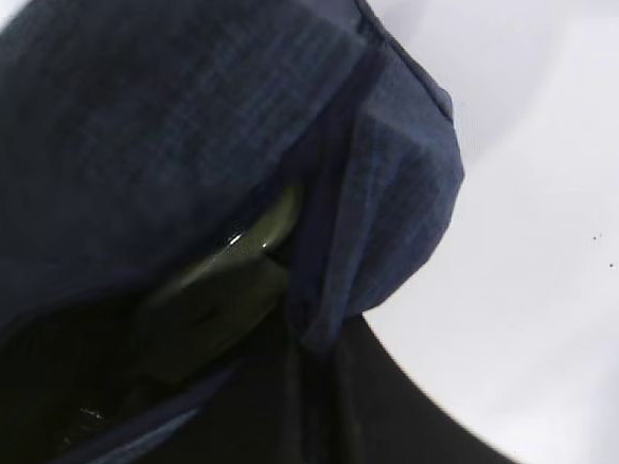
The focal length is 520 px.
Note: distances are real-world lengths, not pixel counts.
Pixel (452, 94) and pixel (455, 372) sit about 6.8 in from each other.
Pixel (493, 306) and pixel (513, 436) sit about 3.3 in from each other.
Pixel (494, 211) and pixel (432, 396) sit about 4.9 in from each other.
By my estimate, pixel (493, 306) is 12.7 in from the camera.
